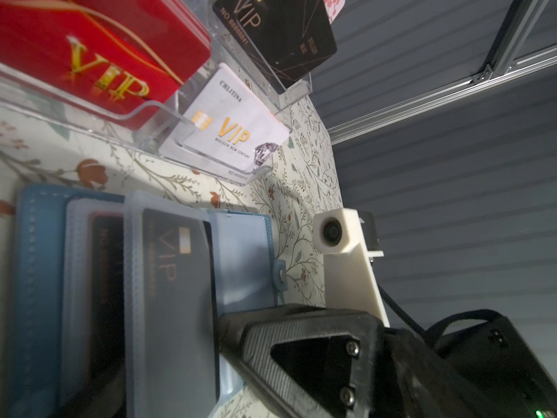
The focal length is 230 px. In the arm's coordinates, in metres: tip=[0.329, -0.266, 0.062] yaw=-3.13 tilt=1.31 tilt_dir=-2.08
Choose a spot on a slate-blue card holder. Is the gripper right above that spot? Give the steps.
Slate-blue card holder: at (36, 275)
Where the gripper would land: (175, 348)
Offset right in the picture ≈ -0.065 m
Offset up in the picture ≈ 0.017 m
Picture right, in the arm's axes = (cos(yaw), sin(yaw)) = (cos(-3.13), sin(-3.13)) = (-1.000, -0.012)
Picture up, in the arm's axes = (-sin(yaw), cos(yaw)) = (0.012, -1.000)
Move = offset right · picture right + offset up · picture up = -0.065 · (-1.000, -0.012) + 0.017 · (0.012, -1.000) = (0.065, -0.016) m
Goal = tip + move = (0.329, -0.266) + (0.065, -0.016) = (0.394, -0.282) m
Length of the move = √(0.065² + (-0.016)²) = 0.067 m
Lined up (within 0.02 m)? 0.067 ≥ 0.02, so no
